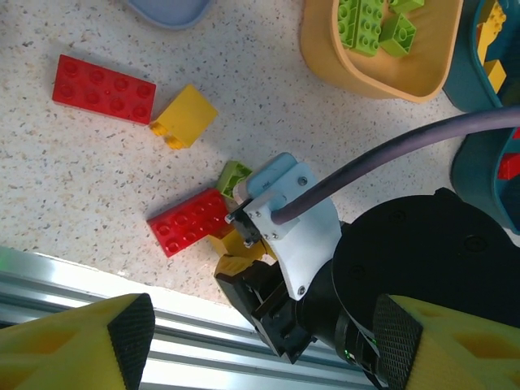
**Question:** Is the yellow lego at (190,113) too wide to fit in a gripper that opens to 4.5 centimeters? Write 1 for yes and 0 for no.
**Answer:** 0

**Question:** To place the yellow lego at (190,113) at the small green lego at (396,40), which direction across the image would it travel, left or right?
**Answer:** Right

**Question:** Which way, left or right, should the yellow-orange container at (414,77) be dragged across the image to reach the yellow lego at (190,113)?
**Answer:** Left

